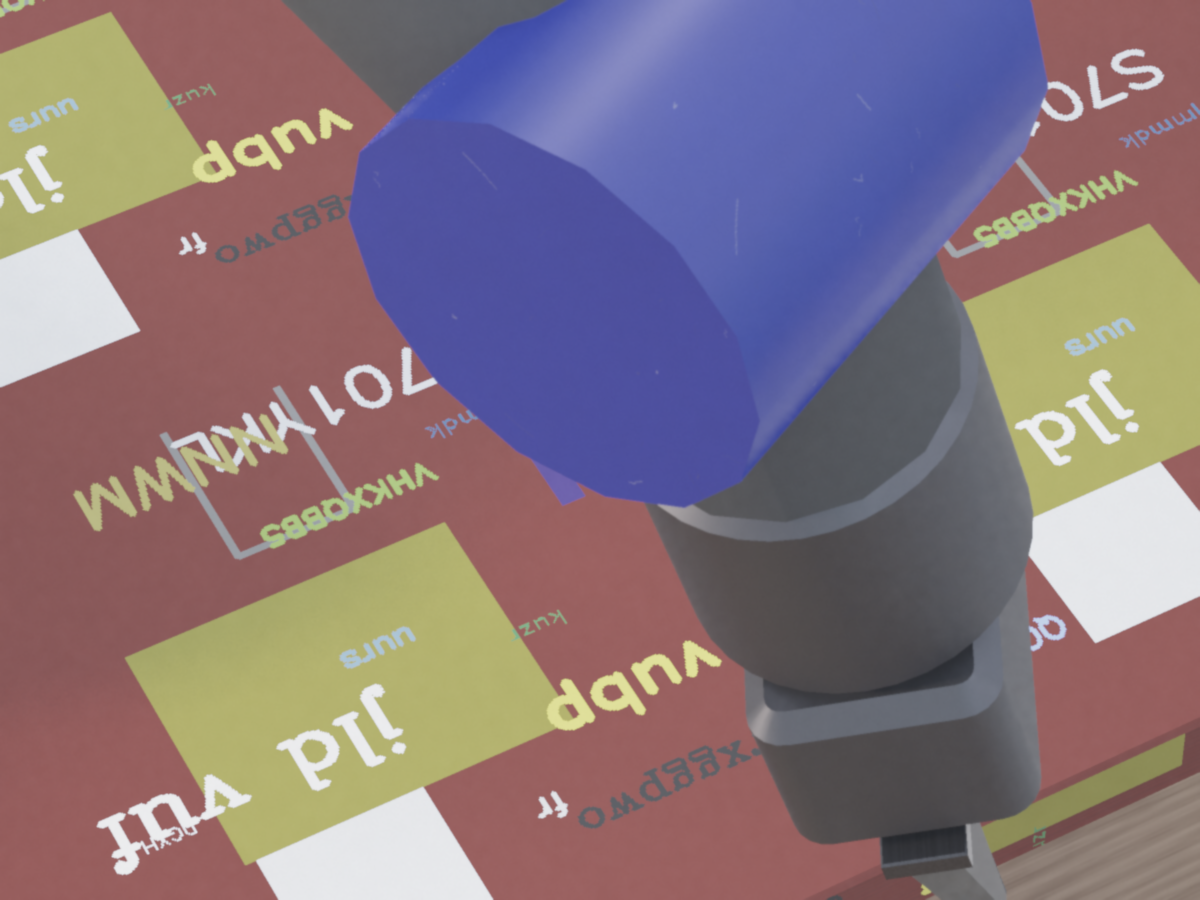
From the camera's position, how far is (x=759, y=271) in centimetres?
77.7

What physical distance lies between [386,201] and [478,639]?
677 millimetres

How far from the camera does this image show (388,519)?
151.1 cm

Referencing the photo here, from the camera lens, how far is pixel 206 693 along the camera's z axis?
4.817ft

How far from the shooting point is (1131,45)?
1639mm

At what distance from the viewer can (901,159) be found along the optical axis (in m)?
0.800

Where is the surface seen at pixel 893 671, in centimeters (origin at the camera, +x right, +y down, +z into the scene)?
(5.7, 4.3, 90.2)

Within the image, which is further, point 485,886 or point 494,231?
point 485,886

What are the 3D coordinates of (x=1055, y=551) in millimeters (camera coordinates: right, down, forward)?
(147, 33, 1495)

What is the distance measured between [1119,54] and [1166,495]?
0.201 metres

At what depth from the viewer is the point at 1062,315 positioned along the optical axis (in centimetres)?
155.9

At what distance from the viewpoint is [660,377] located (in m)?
0.795

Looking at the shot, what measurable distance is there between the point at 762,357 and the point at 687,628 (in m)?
0.702

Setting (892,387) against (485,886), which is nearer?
(892,387)

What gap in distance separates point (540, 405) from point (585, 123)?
0.069 meters

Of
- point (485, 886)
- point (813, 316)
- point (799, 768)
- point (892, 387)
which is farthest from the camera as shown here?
point (485, 886)

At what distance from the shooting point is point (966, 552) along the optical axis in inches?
34.97

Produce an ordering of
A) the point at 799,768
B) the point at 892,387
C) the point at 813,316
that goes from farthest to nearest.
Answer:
the point at 799,768 > the point at 892,387 > the point at 813,316

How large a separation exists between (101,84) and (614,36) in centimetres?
87.6

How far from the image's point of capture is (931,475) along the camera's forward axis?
0.866 m

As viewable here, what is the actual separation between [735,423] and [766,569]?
0.088m

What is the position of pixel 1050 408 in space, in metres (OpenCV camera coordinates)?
(0.149, -0.014, 1.533)
